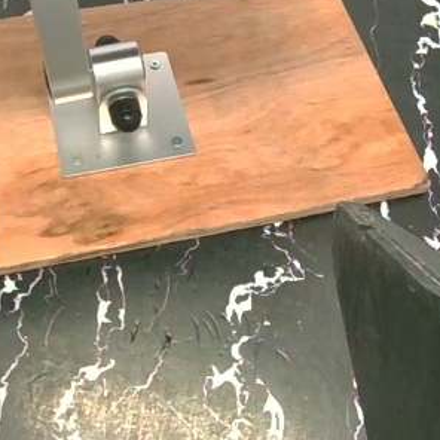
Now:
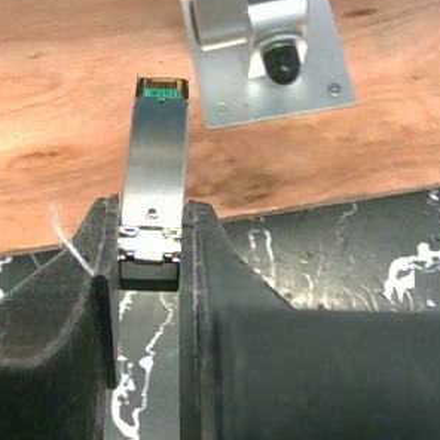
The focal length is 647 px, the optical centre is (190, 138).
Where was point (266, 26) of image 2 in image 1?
[109, 80]
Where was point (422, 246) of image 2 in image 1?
[258, 273]
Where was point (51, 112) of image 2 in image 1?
out of view
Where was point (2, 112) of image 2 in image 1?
out of view
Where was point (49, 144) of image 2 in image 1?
out of view
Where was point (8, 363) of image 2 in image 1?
on the gripper
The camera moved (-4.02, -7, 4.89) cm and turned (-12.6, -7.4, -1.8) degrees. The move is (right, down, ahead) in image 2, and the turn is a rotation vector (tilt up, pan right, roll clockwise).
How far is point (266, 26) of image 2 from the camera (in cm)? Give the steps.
Same point in image 1: (109, 80)
Lens distortion: small
Corrected for the turn = (109, 80) rotated by (12.6, 7.4, 1.8) degrees = (196, -69)
Disparity in y = -69 − 26 = -95 px
Pixels from centre = -69 − 138 = -207 px
Depth = (focal length × move down − pixels from centre × move ahead) ÷ disparity = (647 × (-7) − (-207) × 4.89) ÷ (-95) = (-4529 − (-1012.23)) ÷ (-95) = -3516.77 ÷ (-95) = 37.0 cm
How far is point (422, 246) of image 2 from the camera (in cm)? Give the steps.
Same point in image 1: (258, 273)
Lens distortion: small
Corrected for the turn = (258, 273) rotated by (12.6, 7.4, 1.8) degrees = (340, 133)
Disparity in y = 133 − 246 = -113 px
Pixels from centre = 133 − 138 = -5 px
Depth = (focal length × move down − pixels from centre × move ahead) ÷ disparity = (647 × (-7) − (-5) × 4.89) ÷ (-113) = (-4529 − (-24.45)) ÷ (-113) = -4504.55 ÷ (-113) = 39.9 cm
